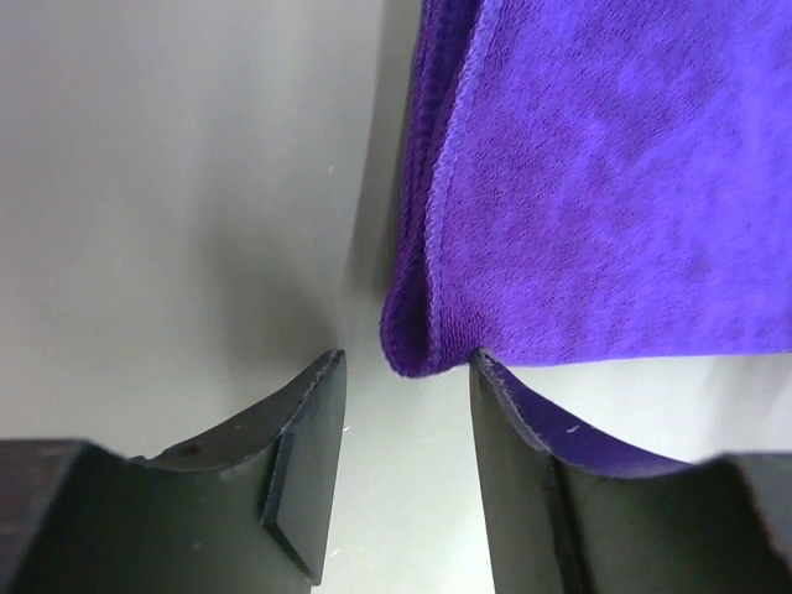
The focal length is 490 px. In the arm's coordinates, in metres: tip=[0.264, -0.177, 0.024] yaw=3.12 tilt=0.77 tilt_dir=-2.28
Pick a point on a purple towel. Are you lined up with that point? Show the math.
Purple towel: at (598, 204)
Going straight down, the gripper lands at: (405, 360)
Gap right in the picture: about 0.072 m
Gap up in the picture: about 0.044 m
Picture right, in the arm's axes = (cos(yaw), sin(yaw)) = (cos(3.12), sin(3.12)) = (-1.000, 0.022)
Picture up, in the arm's axes = (-sin(yaw), cos(yaw)) = (-0.022, -1.000)
Move = gap right * picture right + gap up * picture up = 0.072 * (-1.000, 0.022) + 0.044 * (-0.022, -1.000) = (-0.073, -0.042) m
Goal = tip + move = (0.264, -0.177) + (-0.073, -0.042) = (0.191, -0.219) m
Distance to move = sqrt((-0.073)^2 + (-0.042)^2) = 0.084 m
Lined up (within 0.02 m)? 0.084 >= 0.02, so no
